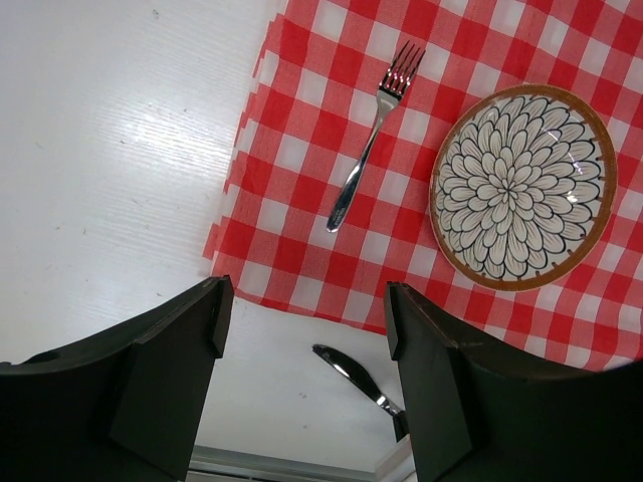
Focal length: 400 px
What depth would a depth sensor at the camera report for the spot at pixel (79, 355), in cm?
~7.7 cm
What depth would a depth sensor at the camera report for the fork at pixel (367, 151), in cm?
~38.8 cm
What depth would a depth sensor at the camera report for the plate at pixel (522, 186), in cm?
~41.9 cm
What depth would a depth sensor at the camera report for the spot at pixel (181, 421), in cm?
~10.8 cm
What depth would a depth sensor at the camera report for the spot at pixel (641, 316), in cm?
~47.8 cm
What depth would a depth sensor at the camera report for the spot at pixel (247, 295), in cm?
~38.7 cm
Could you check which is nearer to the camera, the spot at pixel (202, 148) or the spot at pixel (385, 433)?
the spot at pixel (202, 148)
